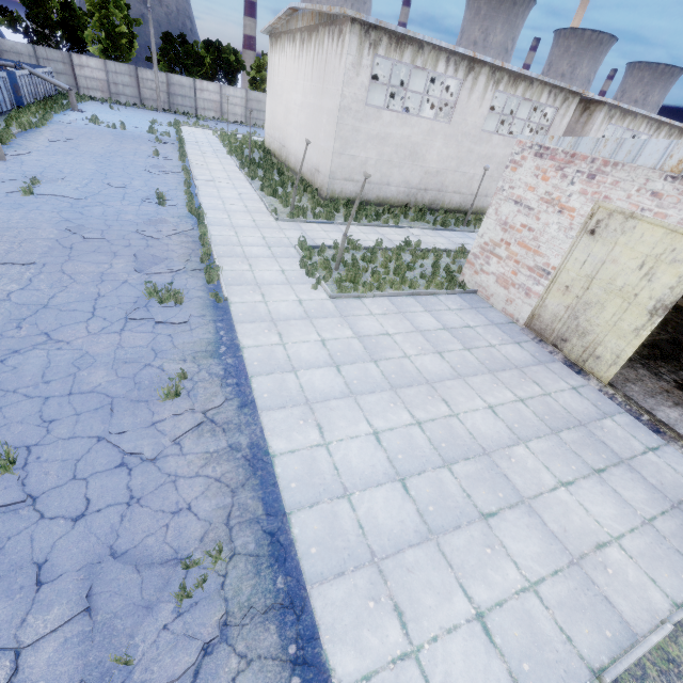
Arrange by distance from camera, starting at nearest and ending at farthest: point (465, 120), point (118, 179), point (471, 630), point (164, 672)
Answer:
point (164, 672), point (471, 630), point (118, 179), point (465, 120)

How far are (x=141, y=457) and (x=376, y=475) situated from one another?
375cm

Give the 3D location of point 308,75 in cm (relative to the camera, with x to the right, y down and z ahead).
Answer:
(-193, -1580, 2027)

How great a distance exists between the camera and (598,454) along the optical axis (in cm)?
716

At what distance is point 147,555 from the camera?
4270 millimetres

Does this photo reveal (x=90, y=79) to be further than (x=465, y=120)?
Yes

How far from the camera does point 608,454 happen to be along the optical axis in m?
7.22

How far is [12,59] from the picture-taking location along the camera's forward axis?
3334 cm

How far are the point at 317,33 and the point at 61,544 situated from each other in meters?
24.2

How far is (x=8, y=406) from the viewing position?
5586 millimetres

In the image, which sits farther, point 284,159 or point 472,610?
point 284,159

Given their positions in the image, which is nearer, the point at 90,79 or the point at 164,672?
the point at 164,672

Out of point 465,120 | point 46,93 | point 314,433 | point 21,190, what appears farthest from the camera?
point 46,93

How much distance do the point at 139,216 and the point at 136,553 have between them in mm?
12629

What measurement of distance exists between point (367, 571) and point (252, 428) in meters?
2.90

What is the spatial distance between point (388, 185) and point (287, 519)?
2007 cm

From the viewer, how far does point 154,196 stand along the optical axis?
1515cm

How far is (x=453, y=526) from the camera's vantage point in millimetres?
5301

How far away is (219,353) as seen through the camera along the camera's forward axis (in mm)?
7551

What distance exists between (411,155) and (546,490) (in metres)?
19.4

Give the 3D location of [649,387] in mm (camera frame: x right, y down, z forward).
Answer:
(8551, 1289, 9484)

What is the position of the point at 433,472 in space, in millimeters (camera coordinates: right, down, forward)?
(1636, 2316, 6051)

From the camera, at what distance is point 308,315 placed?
9.52 m
